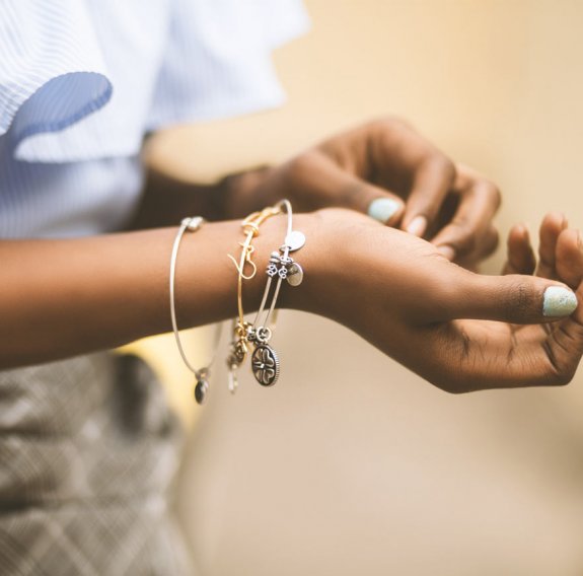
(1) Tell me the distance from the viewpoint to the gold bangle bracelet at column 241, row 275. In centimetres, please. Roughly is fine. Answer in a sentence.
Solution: Along the camera's viewing axis, the gold bangle bracelet at column 241, row 275 is 35 cm out.
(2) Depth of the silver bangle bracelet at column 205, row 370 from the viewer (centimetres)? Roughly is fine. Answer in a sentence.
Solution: The silver bangle bracelet at column 205, row 370 sits 37 cm from the camera.
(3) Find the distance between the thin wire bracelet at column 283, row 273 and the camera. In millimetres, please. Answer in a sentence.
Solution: The thin wire bracelet at column 283, row 273 lies at roughly 339 mm from the camera.
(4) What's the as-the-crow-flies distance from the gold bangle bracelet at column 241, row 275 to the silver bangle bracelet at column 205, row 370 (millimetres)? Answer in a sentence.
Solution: Going straight from the gold bangle bracelet at column 241, row 275 to the silver bangle bracelet at column 205, row 370 covers 51 mm.
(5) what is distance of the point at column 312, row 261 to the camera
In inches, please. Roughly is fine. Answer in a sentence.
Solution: From the viewpoint of this photo, the point at column 312, row 261 is 13 in away.
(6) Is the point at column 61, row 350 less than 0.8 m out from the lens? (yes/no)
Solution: Yes
